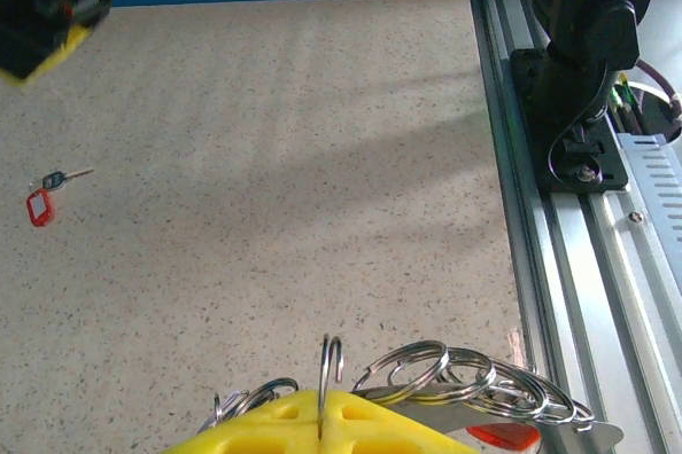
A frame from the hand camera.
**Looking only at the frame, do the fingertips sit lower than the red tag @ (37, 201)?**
yes

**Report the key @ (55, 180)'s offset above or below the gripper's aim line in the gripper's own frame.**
down by 6.5 cm

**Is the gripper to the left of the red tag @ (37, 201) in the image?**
no

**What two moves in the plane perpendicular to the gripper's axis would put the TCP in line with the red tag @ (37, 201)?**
left by 27.6 cm / down by 7.9 cm

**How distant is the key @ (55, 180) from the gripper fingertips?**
about 44.9 cm

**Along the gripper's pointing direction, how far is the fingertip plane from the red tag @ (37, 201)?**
about 33.2 cm

